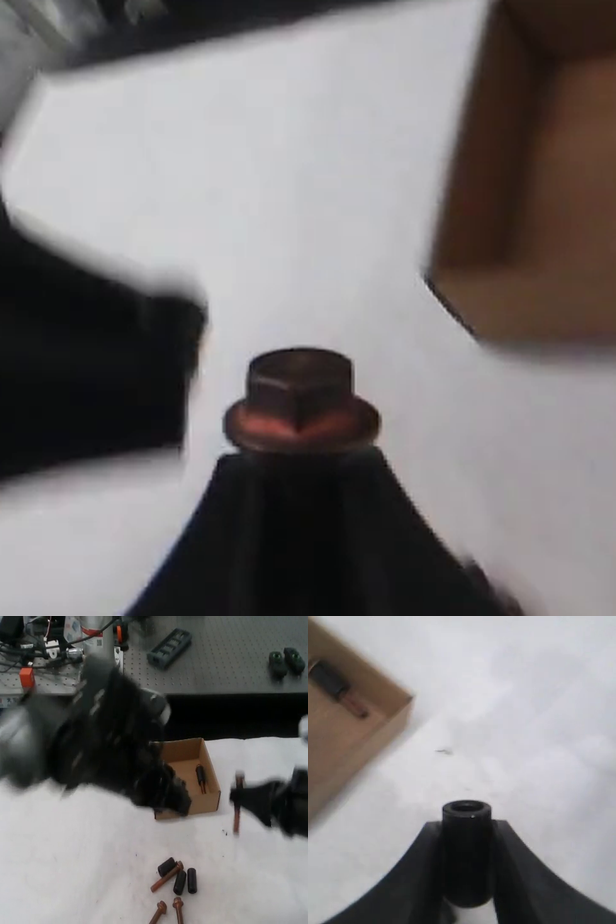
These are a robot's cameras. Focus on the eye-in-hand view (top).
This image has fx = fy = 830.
| closer to camera (the bolt at <302, 401> vs the spot at <423, 374>) | The bolt at <302, 401>. |
| shallower of the spot at <362, 115> and the spot at <597, 165> | The spot at <597, 165>. |
| the spot at <200, 238> depth estimate | 726 mm. |
| Euclidean the spot at <423, 374>–the bolt at <302, 401> | 366 mm. |
| viewer distance to the spot at <452, 379> | 444 mm. |
| depth at the spot at <585, 311> | 388 mm. |
